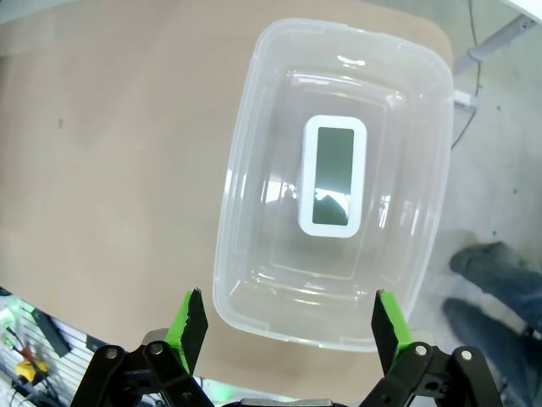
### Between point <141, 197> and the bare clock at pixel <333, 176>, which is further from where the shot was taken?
point <141, 197>

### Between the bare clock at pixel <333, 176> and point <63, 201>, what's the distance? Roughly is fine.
400 millimeters

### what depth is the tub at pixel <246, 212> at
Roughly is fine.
332 millimeters

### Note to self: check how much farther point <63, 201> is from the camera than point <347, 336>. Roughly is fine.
106 millimeters

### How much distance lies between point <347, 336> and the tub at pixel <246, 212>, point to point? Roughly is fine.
175 millimeters

